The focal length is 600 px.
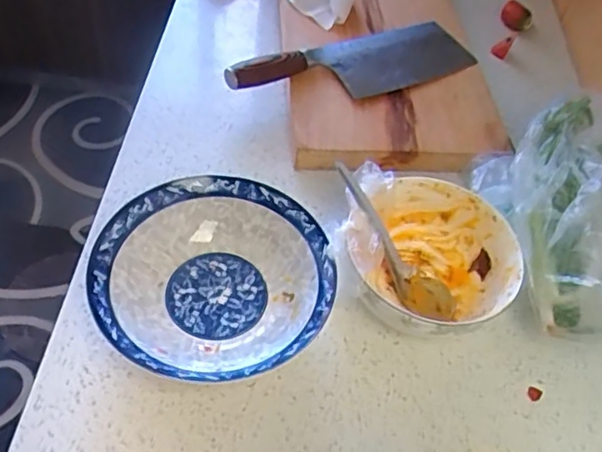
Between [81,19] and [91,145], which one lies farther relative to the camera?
[91,145]

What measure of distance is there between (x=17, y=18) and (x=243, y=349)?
4.851 feet

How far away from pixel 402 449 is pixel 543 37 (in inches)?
25.44

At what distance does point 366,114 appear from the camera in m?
0.680

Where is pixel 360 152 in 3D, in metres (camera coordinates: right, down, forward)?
(0.064, -0.079, 0.645)

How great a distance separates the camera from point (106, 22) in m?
1.491

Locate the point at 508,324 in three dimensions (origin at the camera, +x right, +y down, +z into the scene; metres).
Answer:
(0.195, 0.093, 0.563)

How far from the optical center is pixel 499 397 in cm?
52.3

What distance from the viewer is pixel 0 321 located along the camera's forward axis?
1337 millimetres

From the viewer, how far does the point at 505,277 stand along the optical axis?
0.533m

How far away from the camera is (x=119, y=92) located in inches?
66.67

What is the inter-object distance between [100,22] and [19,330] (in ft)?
2.526

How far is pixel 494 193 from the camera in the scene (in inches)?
24.02

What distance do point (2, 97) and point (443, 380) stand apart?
1721 mm

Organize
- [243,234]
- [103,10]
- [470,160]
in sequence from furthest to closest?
1. [103,10]
2. [470,160]
3. [243,234]

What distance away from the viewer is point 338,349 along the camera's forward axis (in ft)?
1.738

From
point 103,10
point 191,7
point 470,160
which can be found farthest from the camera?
point 103,10

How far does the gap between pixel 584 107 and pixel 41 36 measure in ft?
4.855

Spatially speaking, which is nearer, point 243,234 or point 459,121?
point 243,234

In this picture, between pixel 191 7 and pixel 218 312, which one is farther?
pixel 191 7

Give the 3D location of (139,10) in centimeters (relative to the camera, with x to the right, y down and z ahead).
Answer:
(-38.3, -51.1, 142.3)

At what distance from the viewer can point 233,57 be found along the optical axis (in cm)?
76.4

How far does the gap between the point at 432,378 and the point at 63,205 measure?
1.270m
